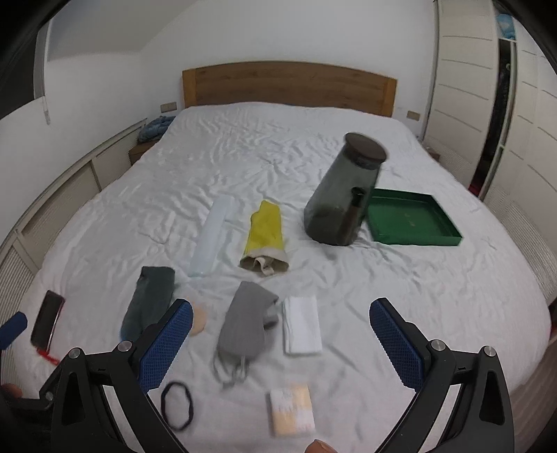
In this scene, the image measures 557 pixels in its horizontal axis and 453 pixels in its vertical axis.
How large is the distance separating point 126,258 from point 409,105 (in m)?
2.032

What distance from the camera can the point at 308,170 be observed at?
0.502 metres

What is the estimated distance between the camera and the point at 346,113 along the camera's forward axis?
1011mm

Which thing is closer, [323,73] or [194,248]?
[194,248]

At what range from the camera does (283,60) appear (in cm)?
111.3

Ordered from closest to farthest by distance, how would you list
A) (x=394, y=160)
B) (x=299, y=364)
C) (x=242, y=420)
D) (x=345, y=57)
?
(x=242, y=420)
(x=299, y=364)
(x=394, y=160)
(x=345, y=57)

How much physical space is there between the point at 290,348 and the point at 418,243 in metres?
0.283

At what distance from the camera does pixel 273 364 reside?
0.619 feet

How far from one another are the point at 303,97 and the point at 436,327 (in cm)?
153.8

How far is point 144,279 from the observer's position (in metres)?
0.242

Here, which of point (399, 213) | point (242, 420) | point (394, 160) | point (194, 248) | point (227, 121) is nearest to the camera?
point (242, 420)

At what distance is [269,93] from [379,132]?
0.834m

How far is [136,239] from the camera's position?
0.303 m

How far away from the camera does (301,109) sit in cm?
100.4

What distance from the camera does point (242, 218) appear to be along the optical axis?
35.7 cm

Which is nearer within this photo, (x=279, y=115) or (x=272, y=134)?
(x=272, y=134)

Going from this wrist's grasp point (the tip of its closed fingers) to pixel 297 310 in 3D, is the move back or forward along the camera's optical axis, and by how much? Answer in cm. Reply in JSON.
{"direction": "forward", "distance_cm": 10.8}

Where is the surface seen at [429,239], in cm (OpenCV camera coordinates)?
(26.5, 0.5, 32.3)

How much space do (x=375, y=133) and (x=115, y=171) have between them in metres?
1.587

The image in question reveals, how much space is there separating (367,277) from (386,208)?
19.6cm

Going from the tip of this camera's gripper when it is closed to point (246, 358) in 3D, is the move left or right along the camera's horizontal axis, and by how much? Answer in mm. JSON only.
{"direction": "left", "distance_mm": 36}

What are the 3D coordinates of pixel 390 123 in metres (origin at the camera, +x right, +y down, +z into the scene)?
(0.602, -0.629, 0.970)

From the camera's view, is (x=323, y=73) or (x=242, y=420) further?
(x=323, y=73)

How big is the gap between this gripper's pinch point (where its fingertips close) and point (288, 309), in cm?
11.7

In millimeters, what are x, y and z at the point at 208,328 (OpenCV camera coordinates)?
(-80, 99, 212)

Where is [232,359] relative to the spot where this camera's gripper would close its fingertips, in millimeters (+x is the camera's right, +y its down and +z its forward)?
(-50, 87, 60)

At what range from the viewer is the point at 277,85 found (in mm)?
1232
